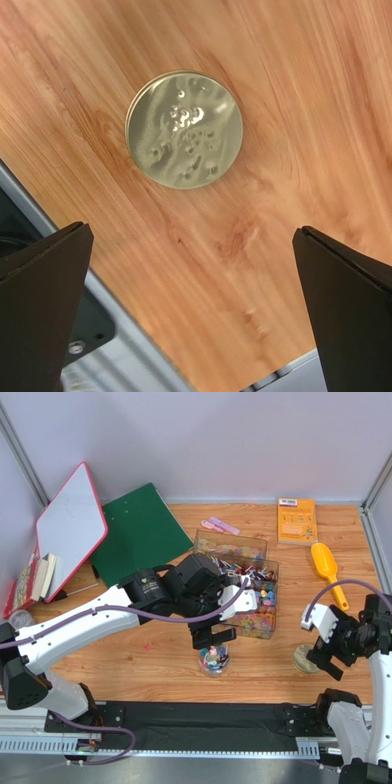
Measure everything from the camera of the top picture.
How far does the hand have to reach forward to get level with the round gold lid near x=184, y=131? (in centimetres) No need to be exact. 11 cm
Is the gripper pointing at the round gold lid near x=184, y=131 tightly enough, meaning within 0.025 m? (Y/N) N
